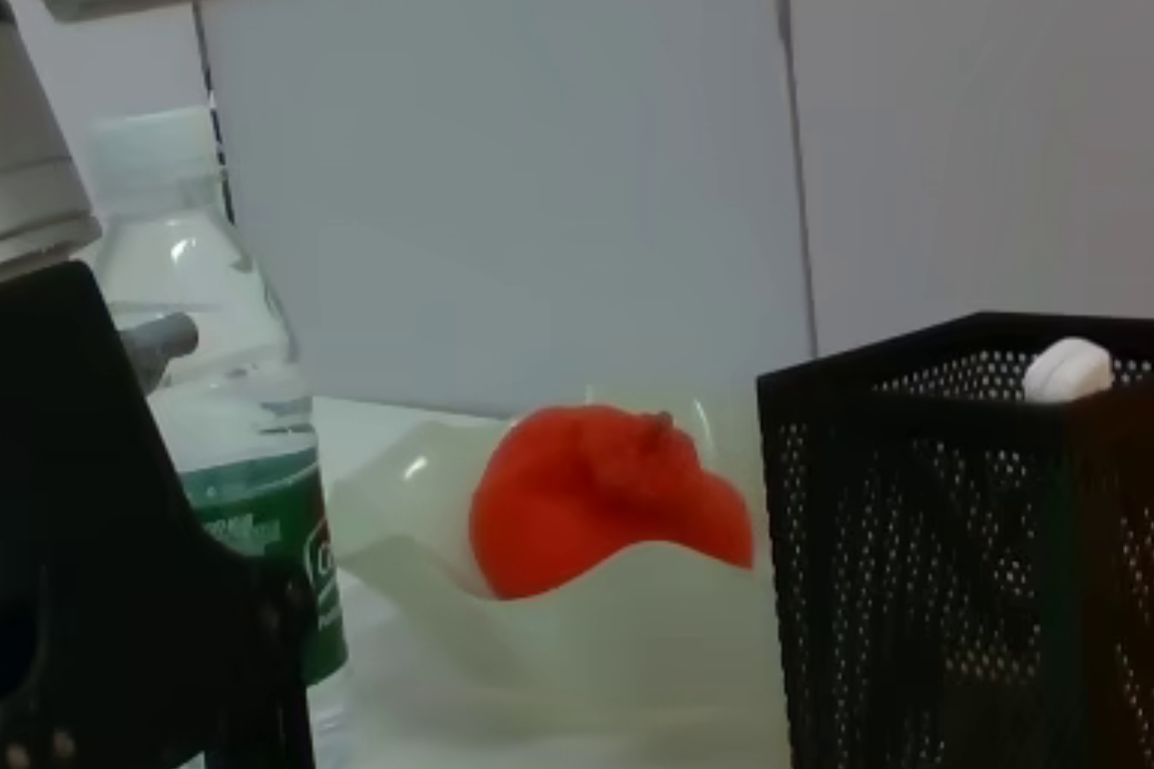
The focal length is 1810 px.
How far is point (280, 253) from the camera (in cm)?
100.3
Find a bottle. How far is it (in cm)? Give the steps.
Position in the image: (229, 401)
Endpoints: (126, 120), (344, 718)
Apparent span = √((344 - 126)² + (718 - 120)²) = 636 px
Physical span ≈ 16.4 cm
Distance = focal length · physical span / apparent span = 1810 · 16.4 / 636 = 46.7 cm
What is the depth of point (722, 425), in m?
0.61
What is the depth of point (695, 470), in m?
0.54
